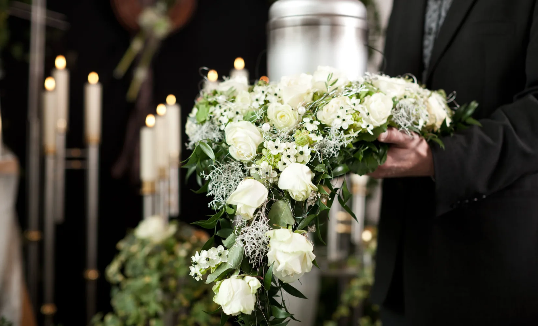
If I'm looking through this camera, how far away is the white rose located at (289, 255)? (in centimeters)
I'd say 111.8 centimeters.

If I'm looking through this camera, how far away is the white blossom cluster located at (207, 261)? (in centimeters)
I'd say 116.0 centimeters.

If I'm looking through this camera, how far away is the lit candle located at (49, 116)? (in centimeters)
I'd say 248.5 centimeters.

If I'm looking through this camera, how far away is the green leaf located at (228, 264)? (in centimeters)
I'd say 115.6 centimeters.

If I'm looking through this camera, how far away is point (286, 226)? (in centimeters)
I'd say 116.6 centimeters.

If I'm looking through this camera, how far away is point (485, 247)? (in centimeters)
I'd say 158.6 centimeters.

